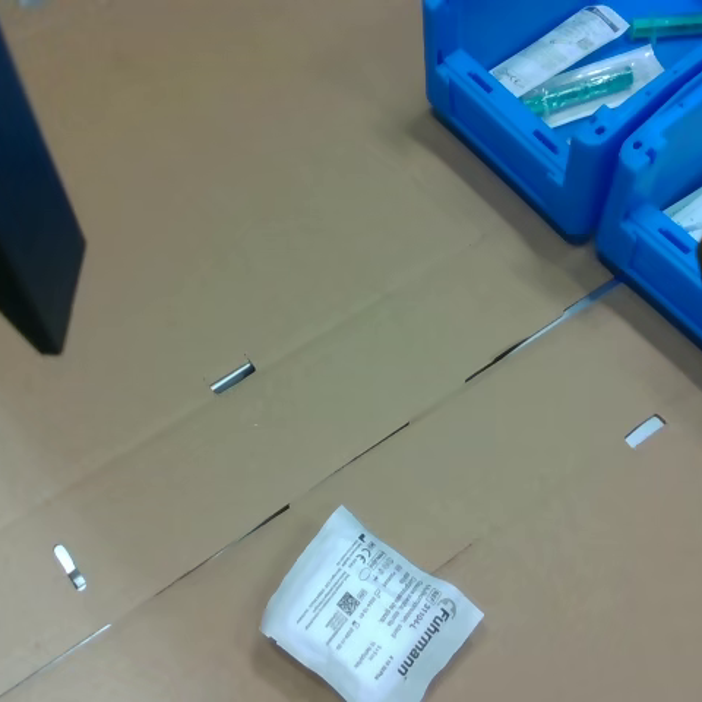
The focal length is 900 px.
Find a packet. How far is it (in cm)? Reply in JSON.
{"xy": [370, 598], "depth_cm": 41.6}
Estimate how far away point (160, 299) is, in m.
0.533
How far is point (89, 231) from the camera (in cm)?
55.5
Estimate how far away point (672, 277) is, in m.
0.509
